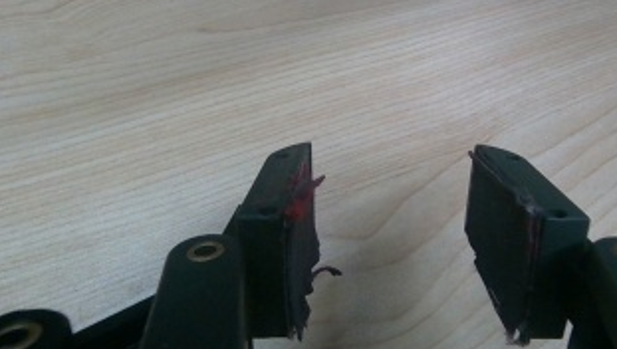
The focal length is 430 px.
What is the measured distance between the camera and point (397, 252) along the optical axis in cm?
12.7

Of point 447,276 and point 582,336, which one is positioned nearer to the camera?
point 582,336

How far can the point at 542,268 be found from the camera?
7.2cm

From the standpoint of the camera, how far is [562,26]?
178 mm

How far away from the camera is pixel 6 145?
153 mm

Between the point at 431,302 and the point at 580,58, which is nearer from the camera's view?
the point at 431,302

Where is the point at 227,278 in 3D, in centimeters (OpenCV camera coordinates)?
(-1.2, 1.6, 6.6)

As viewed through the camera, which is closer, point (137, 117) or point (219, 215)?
point (219, 215)

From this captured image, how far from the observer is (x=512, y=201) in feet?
0.255

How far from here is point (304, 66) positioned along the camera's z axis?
16.8 cm

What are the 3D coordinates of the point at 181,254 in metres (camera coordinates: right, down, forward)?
(-0.020, 0.013, 0.072)

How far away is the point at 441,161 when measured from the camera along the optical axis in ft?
0.470

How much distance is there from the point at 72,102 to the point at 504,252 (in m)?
0.152

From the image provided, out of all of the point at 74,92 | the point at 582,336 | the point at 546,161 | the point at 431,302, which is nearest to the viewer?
the point at 582,336

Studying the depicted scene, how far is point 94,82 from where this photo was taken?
0.167 m

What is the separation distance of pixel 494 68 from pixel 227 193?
114 millimetres

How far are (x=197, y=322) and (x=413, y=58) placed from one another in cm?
14.2

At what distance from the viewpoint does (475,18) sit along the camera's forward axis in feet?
0.595

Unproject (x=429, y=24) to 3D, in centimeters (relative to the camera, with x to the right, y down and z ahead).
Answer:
(5.2, -6.5, 18.0)

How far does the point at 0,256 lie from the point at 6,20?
10.7 centimetres

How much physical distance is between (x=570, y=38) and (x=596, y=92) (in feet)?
0.101

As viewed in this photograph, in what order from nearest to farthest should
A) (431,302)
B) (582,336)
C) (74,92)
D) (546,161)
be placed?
(582,336), (431,302), (546,161), (74,92)

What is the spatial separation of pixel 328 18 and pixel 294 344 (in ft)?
0.430
